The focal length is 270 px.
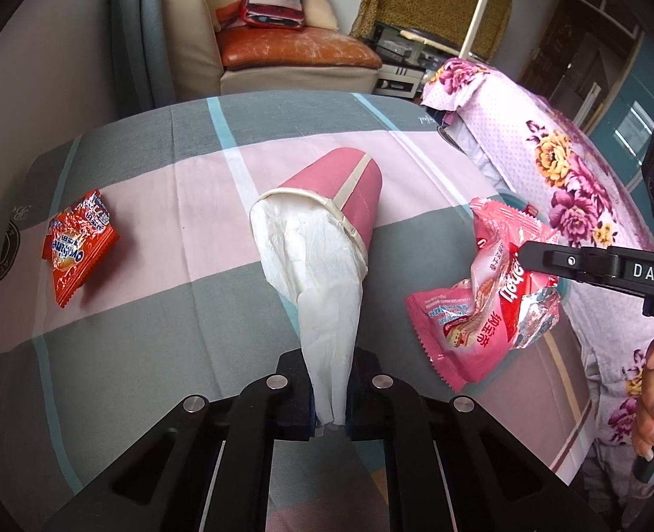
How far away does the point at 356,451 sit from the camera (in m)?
0.129

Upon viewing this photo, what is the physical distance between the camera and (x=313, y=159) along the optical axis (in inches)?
9.54

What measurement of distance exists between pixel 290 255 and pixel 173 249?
0.111 meters

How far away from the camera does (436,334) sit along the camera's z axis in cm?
14.0

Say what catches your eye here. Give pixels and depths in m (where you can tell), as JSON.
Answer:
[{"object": "orange snack packet", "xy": [76, 252]}, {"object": "pink paper cup", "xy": [346, 192]}, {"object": "sofa", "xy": [289, 58], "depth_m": 0.702}, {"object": "crumpled pink snack wrapper", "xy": [483, 313], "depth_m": 0.128}, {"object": "floral-covered bed", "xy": [570, 170]}]

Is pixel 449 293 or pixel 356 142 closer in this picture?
pixel 449 293

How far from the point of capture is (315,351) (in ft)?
0.267

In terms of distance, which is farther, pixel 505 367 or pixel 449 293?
pixel 505 367

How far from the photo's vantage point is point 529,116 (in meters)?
0.409

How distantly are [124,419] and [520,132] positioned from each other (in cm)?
77.7

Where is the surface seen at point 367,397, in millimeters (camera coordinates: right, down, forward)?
(12, 40, 73)

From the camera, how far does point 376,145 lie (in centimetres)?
27.7

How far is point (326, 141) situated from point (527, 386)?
312 mm

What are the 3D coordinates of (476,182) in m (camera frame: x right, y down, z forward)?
(0.191, -0.106, 0.287)

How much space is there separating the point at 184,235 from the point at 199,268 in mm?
32

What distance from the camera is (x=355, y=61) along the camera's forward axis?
0.790 metres

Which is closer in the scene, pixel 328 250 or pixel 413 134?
pixel 328 250

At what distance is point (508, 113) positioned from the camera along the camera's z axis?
0.443 meters
